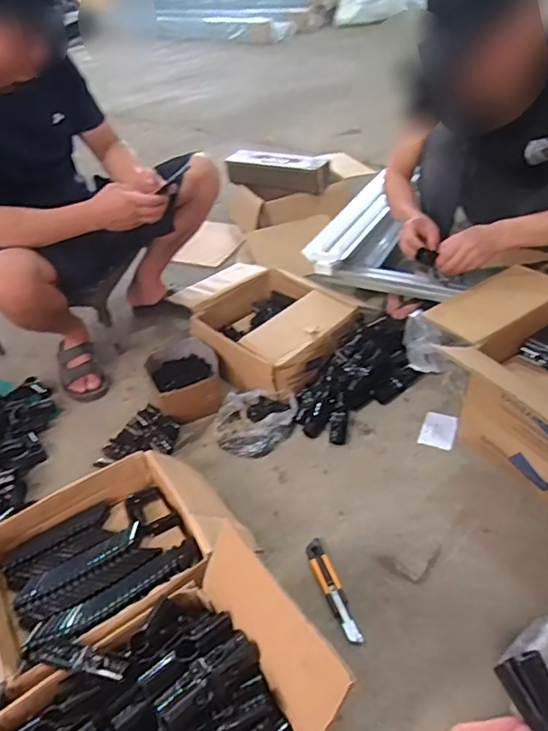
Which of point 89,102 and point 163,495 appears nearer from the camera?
point 163,495

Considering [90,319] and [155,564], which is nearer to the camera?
[155,564]

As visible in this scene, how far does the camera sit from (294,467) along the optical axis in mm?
1118

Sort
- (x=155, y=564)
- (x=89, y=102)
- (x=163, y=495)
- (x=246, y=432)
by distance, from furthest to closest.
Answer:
(x=89, y=102)
(x=246, y=432)
(x=163, y=495)
(x=155, y=564)

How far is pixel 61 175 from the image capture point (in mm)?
1360

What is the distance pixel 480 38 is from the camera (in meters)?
1.01

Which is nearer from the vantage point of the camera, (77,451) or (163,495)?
(163,495)

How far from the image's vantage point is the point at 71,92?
50.38 inches

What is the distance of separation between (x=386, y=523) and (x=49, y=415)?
83.6 cm

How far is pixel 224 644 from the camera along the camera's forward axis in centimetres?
69.8

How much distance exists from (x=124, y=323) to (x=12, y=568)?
2.639 ft

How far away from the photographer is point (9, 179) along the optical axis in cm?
125.9

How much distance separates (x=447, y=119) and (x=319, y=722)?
1.15 m

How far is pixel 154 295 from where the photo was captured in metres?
1.54

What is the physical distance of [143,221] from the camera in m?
1.16

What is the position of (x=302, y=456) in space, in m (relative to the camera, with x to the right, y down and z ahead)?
(0.060, 0.191, 1.135)

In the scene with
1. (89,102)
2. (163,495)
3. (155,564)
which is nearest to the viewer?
(155,564)

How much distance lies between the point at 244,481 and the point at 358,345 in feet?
1.35

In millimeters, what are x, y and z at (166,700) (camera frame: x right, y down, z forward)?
(-130, 405, 652)

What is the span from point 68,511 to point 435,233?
35.03 inches

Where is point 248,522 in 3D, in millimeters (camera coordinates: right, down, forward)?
(-47, 294, 1014)

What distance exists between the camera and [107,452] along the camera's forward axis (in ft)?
3.83
